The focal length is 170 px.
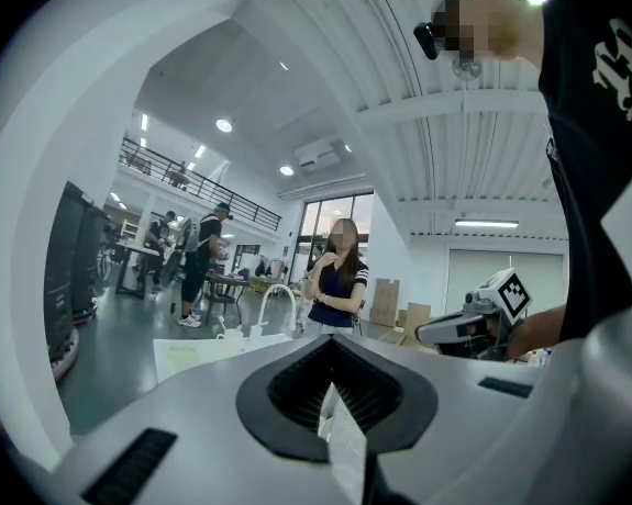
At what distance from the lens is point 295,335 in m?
2.40

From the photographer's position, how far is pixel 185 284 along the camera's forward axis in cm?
172.8

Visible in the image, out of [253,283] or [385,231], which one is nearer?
[385,231]

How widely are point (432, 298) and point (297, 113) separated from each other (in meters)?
6.71

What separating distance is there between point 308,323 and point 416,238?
4430mm

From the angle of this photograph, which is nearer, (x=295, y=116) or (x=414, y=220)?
(x=414, y=220)

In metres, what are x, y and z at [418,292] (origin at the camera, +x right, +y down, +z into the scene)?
(2.729, 1.085, 3.931)

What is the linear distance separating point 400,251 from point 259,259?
5.75m

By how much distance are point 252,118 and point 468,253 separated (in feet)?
25.61

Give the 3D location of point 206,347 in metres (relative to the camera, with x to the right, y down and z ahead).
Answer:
(-0.488, 0.414, 0.605)

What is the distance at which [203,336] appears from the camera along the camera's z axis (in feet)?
5.17

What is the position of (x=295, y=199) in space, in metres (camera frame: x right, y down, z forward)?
(-1.028, -2.592, 7.869)

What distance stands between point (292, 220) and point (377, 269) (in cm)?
456.6

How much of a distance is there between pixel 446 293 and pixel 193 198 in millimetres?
8264

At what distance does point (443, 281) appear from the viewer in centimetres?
362.1

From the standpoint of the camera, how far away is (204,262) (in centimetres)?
186.0

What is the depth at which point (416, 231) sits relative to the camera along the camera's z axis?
405.2 centimetres

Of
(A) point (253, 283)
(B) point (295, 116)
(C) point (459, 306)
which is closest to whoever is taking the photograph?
(C) point (459, 306)

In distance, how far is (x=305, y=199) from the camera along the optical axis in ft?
24.63

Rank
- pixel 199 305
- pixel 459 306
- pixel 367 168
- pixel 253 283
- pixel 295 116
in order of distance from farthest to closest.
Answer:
pixel 253 283
pixel 295 116
pixel 459 306
pixel 199 305
pixel 367 168

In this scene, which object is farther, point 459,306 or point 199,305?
point 459,306

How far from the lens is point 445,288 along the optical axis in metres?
3.55

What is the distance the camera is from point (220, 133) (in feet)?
16.67
